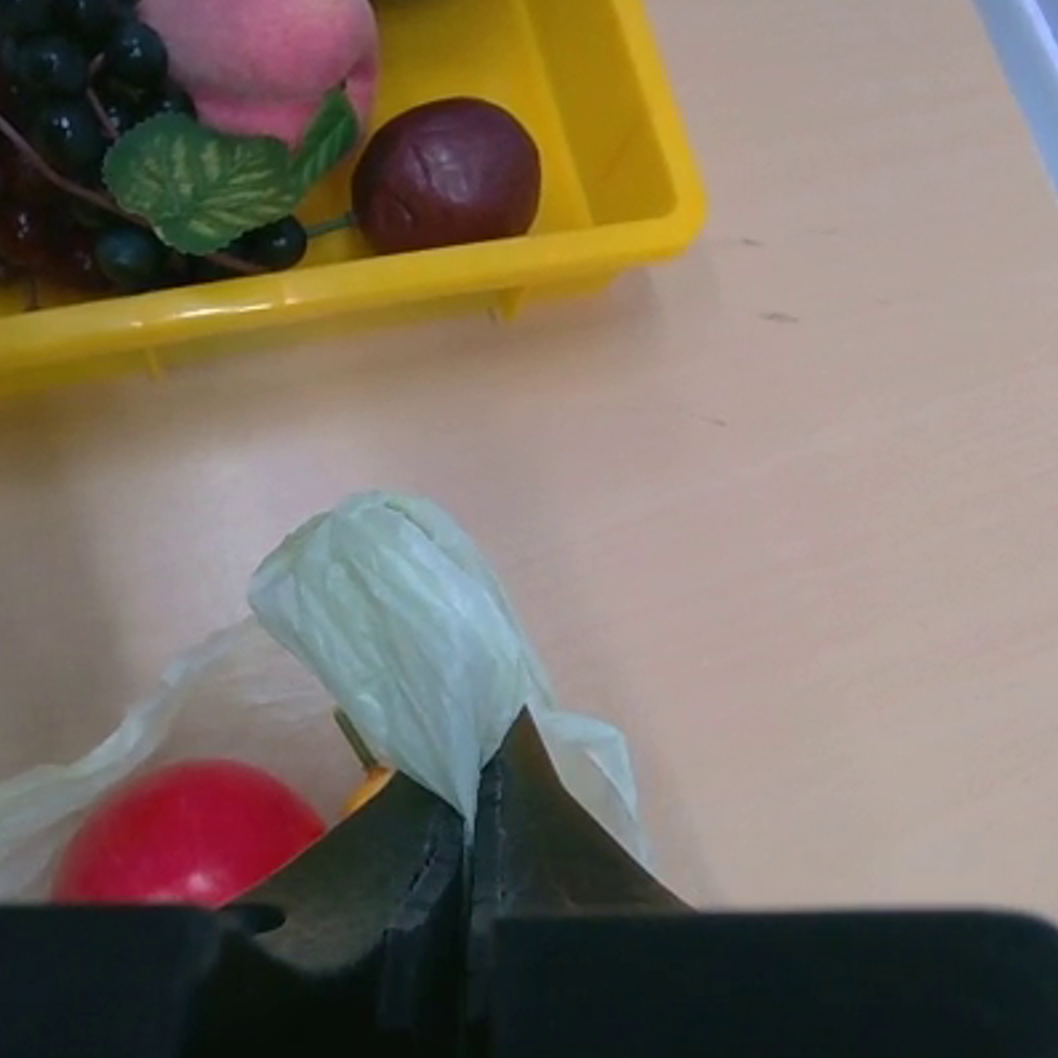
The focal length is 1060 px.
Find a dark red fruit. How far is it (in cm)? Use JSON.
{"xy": [443, 171], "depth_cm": 33.8}
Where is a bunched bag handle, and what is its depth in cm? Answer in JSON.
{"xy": [398, 616], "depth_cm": 12.5}
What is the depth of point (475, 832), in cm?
9.9
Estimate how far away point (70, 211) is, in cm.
31.3
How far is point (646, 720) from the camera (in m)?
0.370
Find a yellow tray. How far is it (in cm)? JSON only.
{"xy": [584, 137], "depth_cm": 39.2}
